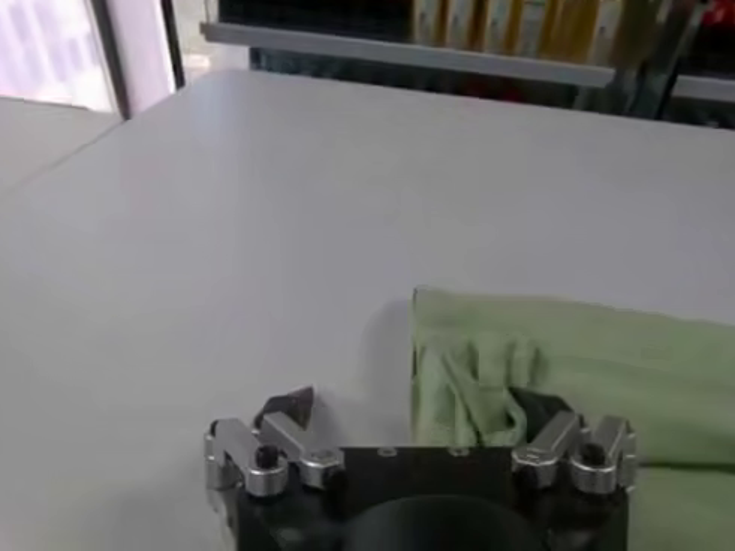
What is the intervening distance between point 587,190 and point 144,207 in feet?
1.170

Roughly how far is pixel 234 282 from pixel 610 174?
0.350 metres

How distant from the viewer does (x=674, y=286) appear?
12.65 inches

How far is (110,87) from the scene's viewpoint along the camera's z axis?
192.1 cm

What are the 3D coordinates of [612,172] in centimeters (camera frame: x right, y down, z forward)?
(22.7, -9.5, 45.0)

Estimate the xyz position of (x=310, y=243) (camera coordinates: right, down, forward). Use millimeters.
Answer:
(-39, -22, 340)

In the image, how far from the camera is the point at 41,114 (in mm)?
477

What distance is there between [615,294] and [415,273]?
130mm

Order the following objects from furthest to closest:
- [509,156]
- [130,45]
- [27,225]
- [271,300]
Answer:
1. [130,45]
2. [509,156]
3. [27,225]
4. [271,300]

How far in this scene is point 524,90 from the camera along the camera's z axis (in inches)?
47.61

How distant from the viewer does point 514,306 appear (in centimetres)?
28.9

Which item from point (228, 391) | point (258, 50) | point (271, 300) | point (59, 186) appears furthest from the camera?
point (258, 50)

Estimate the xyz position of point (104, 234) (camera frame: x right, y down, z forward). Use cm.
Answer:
(-17.6, -2.7, 33.6)

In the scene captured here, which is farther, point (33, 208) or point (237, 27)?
point (237, 27)

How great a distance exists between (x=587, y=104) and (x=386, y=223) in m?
0.993

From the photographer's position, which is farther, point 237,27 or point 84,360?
point 237,27

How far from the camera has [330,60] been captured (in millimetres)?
1266

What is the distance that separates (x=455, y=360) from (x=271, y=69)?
1289 mm

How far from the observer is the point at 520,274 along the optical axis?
32.5cm

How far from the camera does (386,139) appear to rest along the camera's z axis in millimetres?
479

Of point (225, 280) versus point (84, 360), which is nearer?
point (84, 360)

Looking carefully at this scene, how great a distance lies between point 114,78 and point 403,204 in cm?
191.0

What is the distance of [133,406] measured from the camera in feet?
0.760
